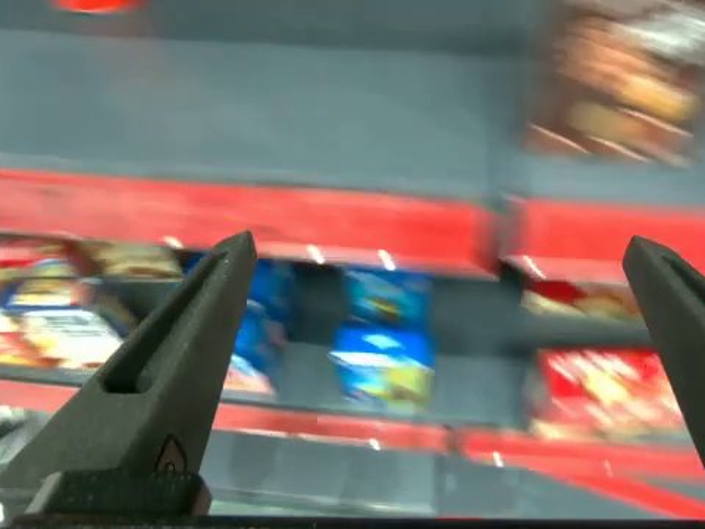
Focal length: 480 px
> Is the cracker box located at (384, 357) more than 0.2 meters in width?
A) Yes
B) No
B)
